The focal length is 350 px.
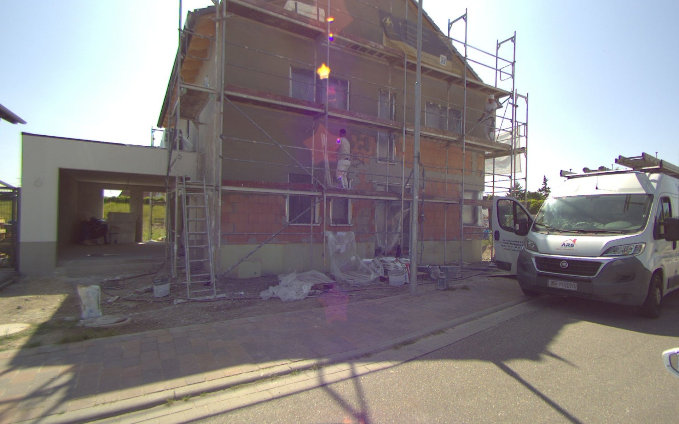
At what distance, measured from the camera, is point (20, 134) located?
8.07m

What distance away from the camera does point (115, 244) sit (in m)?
12.5

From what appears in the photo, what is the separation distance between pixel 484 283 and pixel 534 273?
4.92ft

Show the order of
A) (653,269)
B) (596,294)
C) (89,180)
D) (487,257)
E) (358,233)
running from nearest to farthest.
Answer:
1. (596,294)
2. (653,269)
3. (358,233)
4. (487,257)
5. (89,180)

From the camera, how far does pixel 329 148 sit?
8874 millimetres

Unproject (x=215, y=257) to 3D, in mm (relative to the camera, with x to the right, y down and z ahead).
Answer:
(-2847, 922, 7862)

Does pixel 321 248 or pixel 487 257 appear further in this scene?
pixel 487 257

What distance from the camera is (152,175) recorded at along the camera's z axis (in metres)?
13.5

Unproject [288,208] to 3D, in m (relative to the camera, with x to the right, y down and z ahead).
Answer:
(-1.68, -0.17, 10.94)

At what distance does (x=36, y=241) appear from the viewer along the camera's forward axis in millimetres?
8252

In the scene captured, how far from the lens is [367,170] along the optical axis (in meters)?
10.8

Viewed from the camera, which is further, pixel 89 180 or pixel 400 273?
pixel 89 180

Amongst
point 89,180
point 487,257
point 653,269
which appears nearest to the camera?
point 653,269

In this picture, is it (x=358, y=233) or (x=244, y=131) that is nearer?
(x=244, y=131)

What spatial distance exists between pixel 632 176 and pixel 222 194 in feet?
28.1

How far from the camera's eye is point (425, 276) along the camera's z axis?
867 centimetres

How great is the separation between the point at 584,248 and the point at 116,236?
16.3 meters

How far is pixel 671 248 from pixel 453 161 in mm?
7213

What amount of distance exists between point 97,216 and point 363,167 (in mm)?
11364

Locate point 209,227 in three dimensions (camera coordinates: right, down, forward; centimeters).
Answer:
(-302, 27, 792)

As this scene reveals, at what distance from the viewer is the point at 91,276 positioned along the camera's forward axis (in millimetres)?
8028

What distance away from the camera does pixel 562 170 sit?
7.90 metres

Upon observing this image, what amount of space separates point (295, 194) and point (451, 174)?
615 centimetres
